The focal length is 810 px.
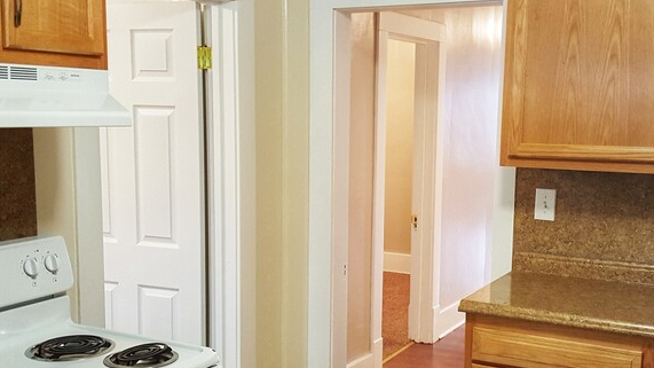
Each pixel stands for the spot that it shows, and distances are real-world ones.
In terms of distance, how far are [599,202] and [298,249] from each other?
132 cm

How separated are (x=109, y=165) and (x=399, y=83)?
13.8 ft

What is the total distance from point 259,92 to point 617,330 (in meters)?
1.73

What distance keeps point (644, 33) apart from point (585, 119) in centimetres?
32

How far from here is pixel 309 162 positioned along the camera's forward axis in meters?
3.51

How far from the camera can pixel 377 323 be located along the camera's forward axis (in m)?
4.41

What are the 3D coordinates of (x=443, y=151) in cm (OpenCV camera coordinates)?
(74, -20, 509)

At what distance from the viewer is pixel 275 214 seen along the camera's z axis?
354 cm

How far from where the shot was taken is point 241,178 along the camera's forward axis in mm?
3260

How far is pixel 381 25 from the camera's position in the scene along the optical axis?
4.20 metres

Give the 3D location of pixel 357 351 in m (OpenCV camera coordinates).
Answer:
(0.16, 0.89, 4.26)

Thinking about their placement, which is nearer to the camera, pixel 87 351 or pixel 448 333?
pixel 87 351

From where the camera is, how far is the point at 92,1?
2150 mm

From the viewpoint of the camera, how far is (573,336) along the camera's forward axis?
2455 mm

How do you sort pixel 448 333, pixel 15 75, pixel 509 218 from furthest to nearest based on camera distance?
pixel 448 333 > pixel 509 218 > pixel 15 75

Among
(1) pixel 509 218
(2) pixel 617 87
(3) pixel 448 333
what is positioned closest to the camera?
(2) pixel 617 87

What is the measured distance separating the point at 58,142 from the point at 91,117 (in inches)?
25.0

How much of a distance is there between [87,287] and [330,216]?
117 centimetres

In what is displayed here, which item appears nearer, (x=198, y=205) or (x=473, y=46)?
(x=198, y=205)

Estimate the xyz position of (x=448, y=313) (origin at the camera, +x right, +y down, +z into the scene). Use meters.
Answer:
(0.81, 0.86, 5.33)

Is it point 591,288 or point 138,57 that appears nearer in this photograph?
point 591,288

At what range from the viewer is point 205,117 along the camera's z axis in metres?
3.30

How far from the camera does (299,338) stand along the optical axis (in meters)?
3.61
